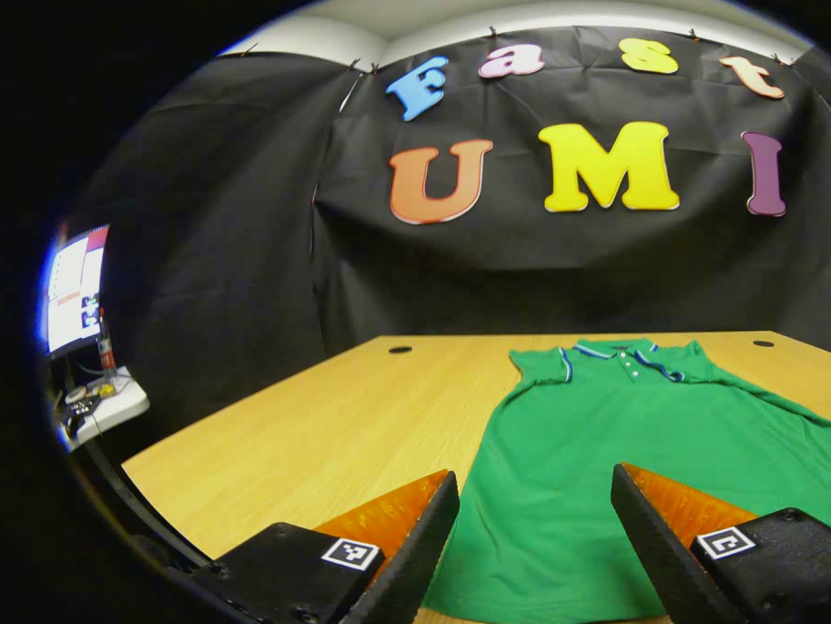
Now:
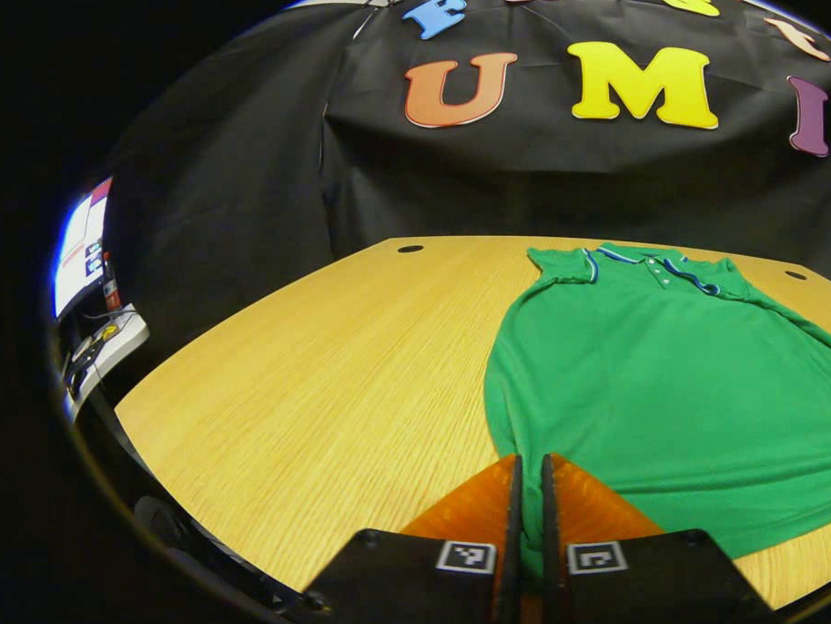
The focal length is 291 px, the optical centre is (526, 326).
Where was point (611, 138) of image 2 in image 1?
[581, 229]
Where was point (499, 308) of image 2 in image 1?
[485, 409]
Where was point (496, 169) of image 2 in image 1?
[477, 269]
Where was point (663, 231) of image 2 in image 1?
[635, 318]
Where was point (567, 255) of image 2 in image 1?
[545, 356]
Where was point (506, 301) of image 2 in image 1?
[491, 403]
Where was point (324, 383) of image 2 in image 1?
[337, 477]
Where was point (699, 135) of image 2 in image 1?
[662, 217]
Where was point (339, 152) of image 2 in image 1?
[328, 242]
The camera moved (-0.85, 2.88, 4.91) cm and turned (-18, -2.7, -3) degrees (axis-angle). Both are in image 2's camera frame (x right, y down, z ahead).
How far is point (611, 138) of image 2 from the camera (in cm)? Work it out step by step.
Match in image 1: (581, 229)
Lens distortion: too large to triangulate
Depth by eye ≈ 50.9 cm
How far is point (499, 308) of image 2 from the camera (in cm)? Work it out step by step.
Match in image 1: (485, 409)
Lens distortion: too large to triangulate
Depth by eye ≈ 30.5 cm
